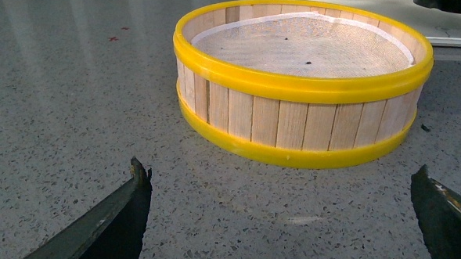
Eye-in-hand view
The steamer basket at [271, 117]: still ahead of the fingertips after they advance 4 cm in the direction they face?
yes

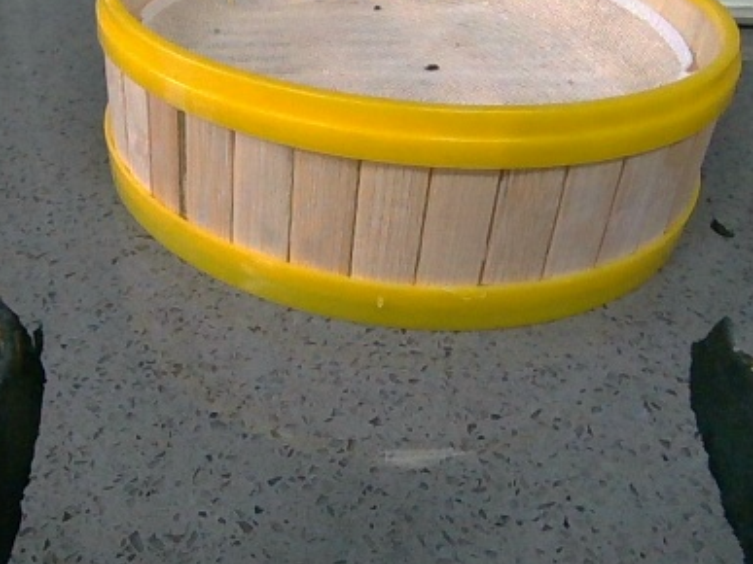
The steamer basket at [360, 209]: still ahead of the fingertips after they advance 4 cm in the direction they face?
yes

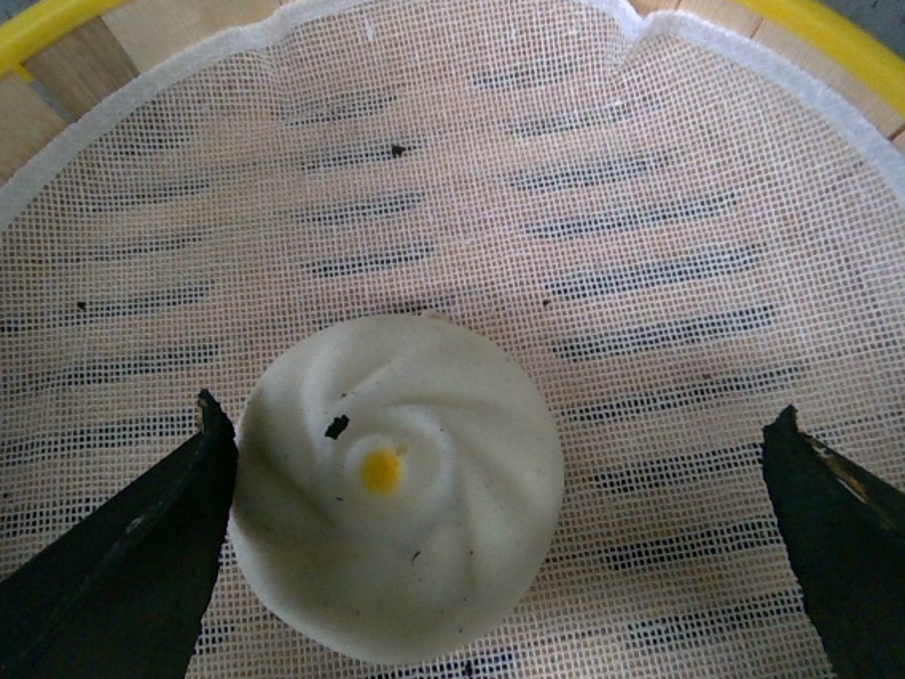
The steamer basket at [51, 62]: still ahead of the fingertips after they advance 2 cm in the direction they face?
yes

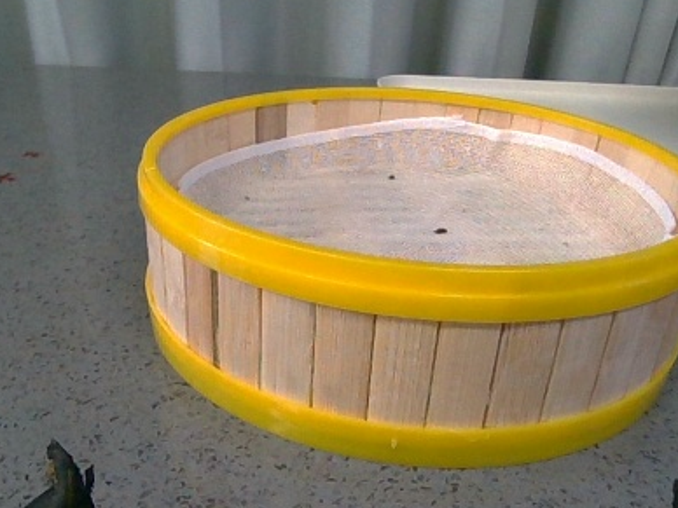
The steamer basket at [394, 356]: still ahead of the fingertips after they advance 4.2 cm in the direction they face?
yes

